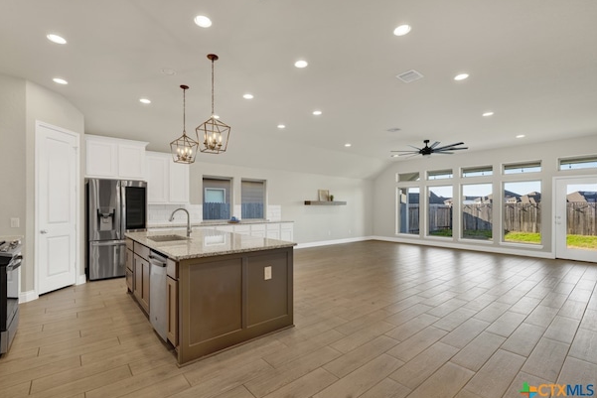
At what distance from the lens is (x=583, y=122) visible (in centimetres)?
561

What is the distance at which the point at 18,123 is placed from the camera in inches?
137

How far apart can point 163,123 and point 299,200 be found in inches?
187

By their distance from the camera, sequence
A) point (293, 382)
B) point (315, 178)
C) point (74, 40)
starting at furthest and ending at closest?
point (315, 178)
point (74, 40)
point (293, 382)

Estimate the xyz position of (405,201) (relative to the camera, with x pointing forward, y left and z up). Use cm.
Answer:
(1017, -396, -11)

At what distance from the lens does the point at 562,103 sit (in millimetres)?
4582

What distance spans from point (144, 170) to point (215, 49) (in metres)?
3.59

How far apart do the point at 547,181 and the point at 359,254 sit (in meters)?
5.19

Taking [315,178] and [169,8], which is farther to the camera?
[315,178]

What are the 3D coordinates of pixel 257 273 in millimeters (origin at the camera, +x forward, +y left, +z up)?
(2691, 411, -744)

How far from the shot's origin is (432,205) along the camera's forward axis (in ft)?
31.1

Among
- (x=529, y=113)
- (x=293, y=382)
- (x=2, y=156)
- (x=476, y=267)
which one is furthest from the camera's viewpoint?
(x=476, y=267)

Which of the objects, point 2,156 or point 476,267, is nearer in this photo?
point 2,156

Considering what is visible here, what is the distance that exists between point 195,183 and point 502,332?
20.9 ft

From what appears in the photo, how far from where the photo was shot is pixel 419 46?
2872 mm

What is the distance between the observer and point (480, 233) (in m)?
8.42

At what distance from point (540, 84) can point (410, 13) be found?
2.80m

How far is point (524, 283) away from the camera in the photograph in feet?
15.7

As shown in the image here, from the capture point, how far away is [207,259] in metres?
2.36

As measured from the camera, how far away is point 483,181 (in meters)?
8.27

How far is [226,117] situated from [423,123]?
391 centimetres

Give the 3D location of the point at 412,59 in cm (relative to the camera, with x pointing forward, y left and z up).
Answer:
(312, -129, 158)

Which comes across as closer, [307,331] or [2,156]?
[307,331]
